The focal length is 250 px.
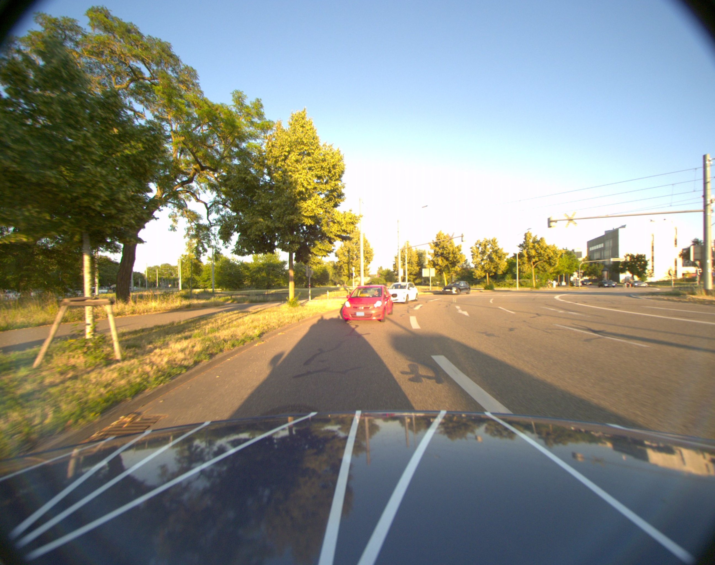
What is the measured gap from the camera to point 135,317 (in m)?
12.1

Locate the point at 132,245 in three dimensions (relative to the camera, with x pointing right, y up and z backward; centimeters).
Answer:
(-493, 87, -547)

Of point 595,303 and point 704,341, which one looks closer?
point 704,341

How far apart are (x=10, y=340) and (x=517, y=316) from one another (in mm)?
17596

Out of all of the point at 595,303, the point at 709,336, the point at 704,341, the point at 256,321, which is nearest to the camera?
the point at 704,341

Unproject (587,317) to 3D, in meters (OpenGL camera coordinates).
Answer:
(9.32, -1.31, -10.25)

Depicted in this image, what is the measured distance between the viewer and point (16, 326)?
8.81m

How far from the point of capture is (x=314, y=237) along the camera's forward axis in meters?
15.3

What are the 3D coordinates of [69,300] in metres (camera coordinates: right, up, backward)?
(-20.35, -1.07, -17.68)

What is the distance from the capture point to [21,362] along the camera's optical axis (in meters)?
5.46

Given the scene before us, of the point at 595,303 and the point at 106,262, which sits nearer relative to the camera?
the point at 595,303

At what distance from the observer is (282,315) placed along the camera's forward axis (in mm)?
12416

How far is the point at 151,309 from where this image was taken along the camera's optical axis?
44.8 ft

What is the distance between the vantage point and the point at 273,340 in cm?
759

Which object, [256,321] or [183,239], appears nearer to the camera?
[256,321]

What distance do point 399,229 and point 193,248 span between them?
63.9 ft

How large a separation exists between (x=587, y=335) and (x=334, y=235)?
37.0 ft

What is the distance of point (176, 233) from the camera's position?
16.3 m

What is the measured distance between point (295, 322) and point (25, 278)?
19758 millimetres

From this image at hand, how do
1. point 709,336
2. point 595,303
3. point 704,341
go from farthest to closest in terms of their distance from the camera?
point 595,303 → point 709,336 → point 704,341

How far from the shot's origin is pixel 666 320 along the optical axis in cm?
900

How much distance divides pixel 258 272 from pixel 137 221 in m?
55.1

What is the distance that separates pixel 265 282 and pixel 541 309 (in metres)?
54.3
